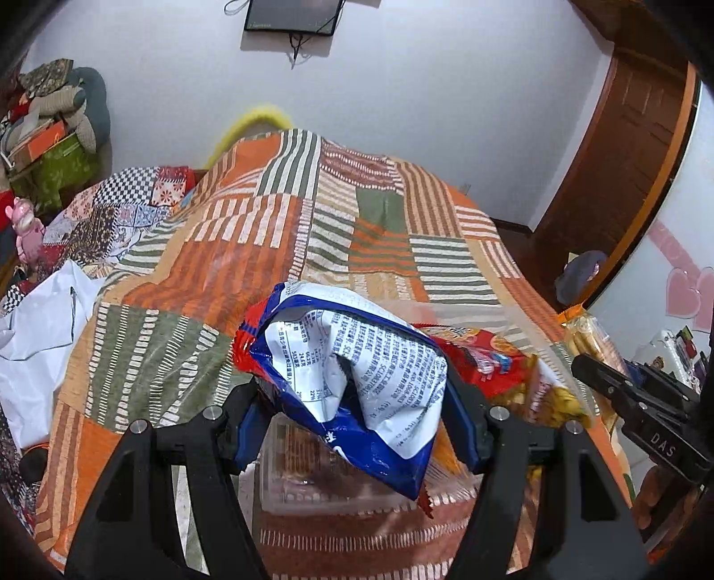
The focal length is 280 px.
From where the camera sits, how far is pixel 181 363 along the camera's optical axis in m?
0.187

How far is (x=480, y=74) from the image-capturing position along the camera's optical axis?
105.4 centimetres

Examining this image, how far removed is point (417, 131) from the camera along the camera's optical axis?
1.305 m

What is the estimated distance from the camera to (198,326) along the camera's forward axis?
0.217 metres

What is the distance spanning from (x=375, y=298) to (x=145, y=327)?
286mm

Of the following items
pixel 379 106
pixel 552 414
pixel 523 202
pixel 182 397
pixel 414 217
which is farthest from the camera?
pixel 523 202

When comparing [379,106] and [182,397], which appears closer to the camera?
[182,397]

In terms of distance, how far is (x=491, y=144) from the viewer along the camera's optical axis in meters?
1.416

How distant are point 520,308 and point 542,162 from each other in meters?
1.895

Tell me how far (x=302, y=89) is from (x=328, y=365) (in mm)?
1364

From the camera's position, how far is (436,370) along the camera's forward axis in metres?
0.086

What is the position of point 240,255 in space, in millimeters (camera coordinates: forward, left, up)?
(340, 155, 43)

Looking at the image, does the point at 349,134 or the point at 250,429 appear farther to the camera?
the point at 349,134

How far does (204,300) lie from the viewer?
0.797ft

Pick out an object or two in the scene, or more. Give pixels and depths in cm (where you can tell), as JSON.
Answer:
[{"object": "red printed snack bag", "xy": [487, 361], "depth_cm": 15.0}, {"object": "crumpled blue-and-white foil snack bag", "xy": [357, 379], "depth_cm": 7.9}, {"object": "white plastic bag", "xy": [35, 338]}, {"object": "clear plastic container", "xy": [312, 473]}]

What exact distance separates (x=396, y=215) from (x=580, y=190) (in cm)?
191.5

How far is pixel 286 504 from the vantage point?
0.471 feet

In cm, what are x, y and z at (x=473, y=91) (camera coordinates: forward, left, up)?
(113.5, -64.5, 109.5)
